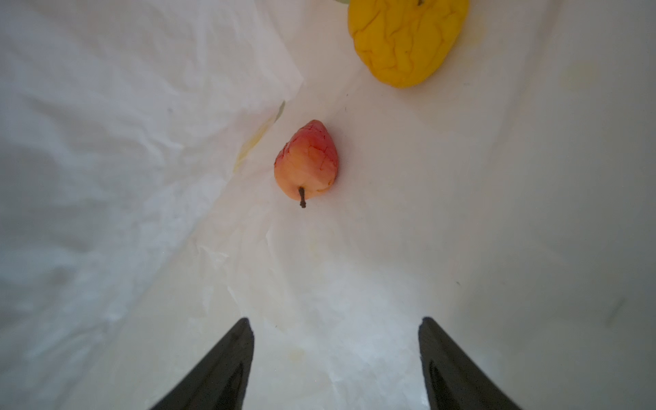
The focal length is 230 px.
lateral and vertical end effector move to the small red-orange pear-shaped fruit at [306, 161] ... 1.9 cm to the left; 3.3 cm up
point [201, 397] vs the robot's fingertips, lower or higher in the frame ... lower
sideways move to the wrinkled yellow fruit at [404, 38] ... 4.0 cm to the right
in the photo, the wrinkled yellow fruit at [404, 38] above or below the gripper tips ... above
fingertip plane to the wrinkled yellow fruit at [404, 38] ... 8.8 cm
